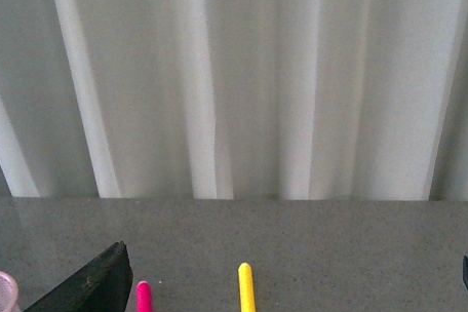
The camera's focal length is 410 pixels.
Would a leftward sideways sweep of the gripper, in the camera's view, be the direction that could clip the pink pen at pixel (x=145, y=298)? Yes
Which gripper side, right or left, should face the pink pen at pixel (x=145, y=298) for a sideways push, as the camera sees it? Left
